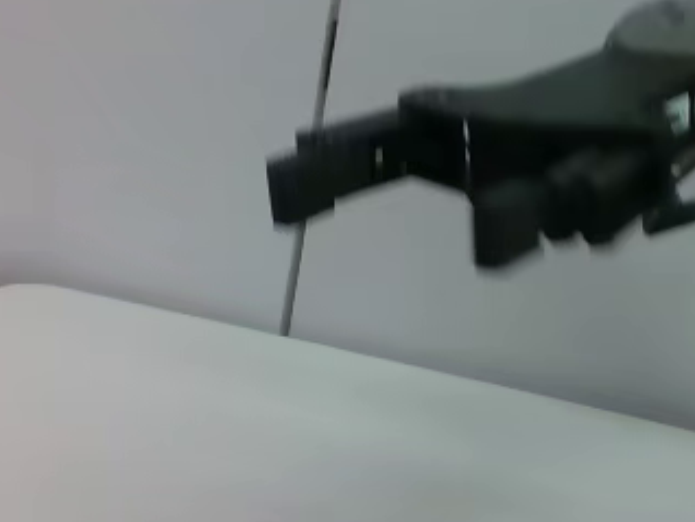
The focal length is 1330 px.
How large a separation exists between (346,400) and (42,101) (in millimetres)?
277

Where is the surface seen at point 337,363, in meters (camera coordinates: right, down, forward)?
(-0.006, 0.063, 0.822)

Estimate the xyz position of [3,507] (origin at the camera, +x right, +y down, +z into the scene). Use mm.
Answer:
(-147, 107, 594)

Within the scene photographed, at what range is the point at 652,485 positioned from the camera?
0.72 meters

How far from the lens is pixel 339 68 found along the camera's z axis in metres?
0.81

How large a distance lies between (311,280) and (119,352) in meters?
0.13

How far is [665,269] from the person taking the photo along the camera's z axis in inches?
31.61

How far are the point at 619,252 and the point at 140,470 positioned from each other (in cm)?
32.6

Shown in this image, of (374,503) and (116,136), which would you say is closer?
(374,503)

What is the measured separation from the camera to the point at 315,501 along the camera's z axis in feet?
2.10

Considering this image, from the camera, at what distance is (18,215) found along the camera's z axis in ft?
2.89

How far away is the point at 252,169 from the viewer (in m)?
0.84

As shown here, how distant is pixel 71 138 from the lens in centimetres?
86.0

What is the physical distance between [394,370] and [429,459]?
13.0 cm

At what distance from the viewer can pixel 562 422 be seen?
30.91 inches

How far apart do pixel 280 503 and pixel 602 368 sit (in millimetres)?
275

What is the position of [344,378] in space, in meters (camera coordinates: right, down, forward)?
(-0.002, 0.071, 0.799)

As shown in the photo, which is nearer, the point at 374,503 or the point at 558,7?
the point at 374,503

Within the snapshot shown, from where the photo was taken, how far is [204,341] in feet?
2.71

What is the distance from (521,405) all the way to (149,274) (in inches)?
10.04

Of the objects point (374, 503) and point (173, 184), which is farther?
point (173, 184)
